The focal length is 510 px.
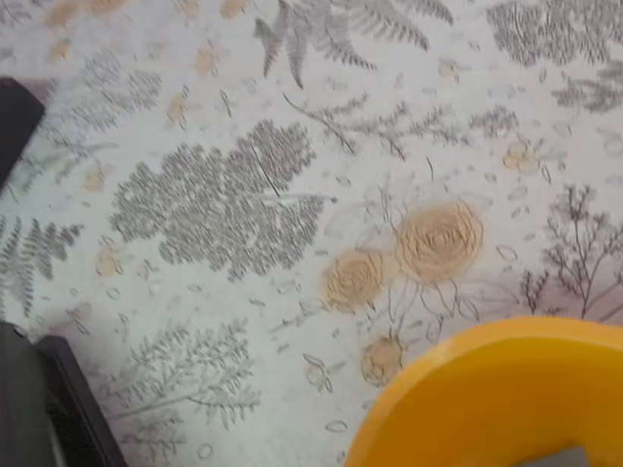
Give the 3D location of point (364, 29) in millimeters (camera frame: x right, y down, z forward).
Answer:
(33, -108, 304)

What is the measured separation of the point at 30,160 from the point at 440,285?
0.926 feet

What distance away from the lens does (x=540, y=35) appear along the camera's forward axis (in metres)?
0.251

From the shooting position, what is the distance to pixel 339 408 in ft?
0.670

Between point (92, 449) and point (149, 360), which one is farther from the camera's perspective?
point (149, 360)

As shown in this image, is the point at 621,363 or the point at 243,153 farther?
the point at 243,153

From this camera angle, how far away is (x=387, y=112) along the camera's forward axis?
268 millimetres

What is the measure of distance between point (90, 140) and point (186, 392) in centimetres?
18.2

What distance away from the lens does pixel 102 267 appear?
0.296 m

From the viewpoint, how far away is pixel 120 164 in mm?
330

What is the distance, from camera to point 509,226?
210 mm

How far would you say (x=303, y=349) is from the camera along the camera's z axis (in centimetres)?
22.4

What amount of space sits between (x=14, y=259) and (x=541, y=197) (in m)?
0.291

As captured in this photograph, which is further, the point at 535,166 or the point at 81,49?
the point at 81,49

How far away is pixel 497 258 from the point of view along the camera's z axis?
0.206 m

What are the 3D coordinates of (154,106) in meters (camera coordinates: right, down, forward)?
(-0.091, -0.071, 0.344)

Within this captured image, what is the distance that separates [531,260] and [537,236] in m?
0.011

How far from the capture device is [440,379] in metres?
0.133

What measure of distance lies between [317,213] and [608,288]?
13.6cm

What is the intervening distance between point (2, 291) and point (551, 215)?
29.5 cm

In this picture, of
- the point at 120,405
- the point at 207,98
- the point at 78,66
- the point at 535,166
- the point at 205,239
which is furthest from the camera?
the point at 78,66

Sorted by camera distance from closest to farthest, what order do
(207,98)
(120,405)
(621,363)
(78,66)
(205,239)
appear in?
(621,363), (120,405), (205,239), (207,98), (78,66)

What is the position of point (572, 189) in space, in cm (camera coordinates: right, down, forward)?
(11.2, -1.8, 20.6)
